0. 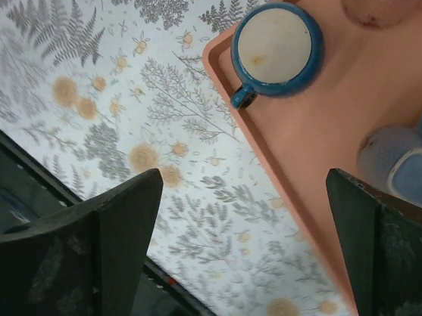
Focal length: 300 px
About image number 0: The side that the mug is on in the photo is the right.
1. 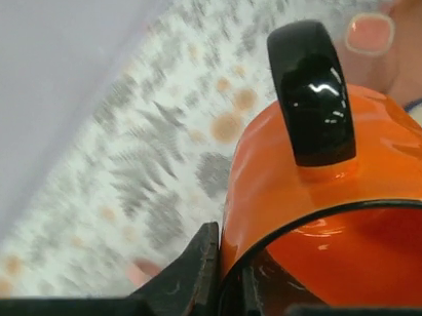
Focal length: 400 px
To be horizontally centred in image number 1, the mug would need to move left.
